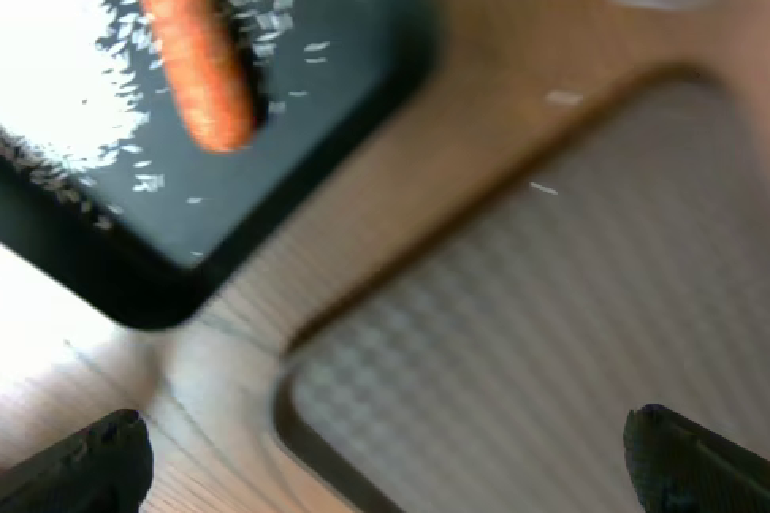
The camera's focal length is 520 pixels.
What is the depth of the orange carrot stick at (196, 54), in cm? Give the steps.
Actual size: about 2.8 cm
Endpoints: (164, 66), (230, 43)
Size in pixels = sqrt((230 - 164)^2 + (66 - 43)^2) = 70 px
Depth = focal length * actual size / size in pixels = 520 * 2.8 / 70 = 20.8 cm
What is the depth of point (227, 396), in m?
0.293
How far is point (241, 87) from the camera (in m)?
0.216
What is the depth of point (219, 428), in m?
0.299
